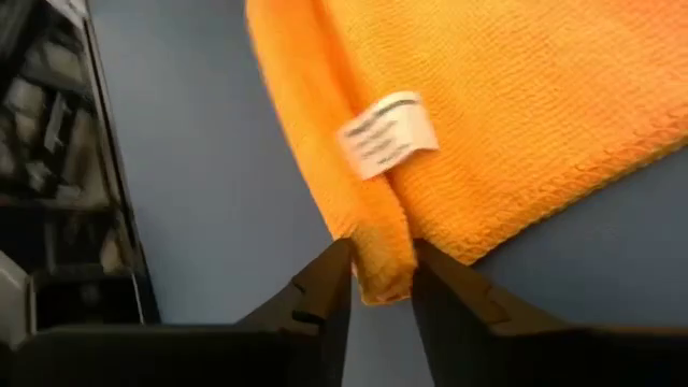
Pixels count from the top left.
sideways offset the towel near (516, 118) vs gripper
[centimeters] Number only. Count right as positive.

3.7

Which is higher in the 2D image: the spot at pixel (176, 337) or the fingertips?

the fingertips

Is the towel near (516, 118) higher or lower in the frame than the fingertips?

higher

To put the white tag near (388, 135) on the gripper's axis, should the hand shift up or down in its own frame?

up

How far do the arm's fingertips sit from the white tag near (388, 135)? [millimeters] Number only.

37

